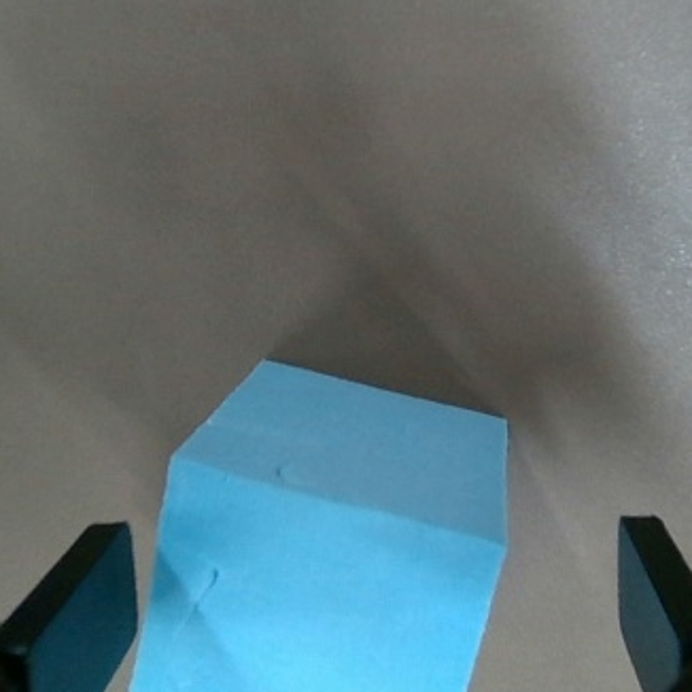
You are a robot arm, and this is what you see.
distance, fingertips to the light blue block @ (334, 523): 3.6 cm
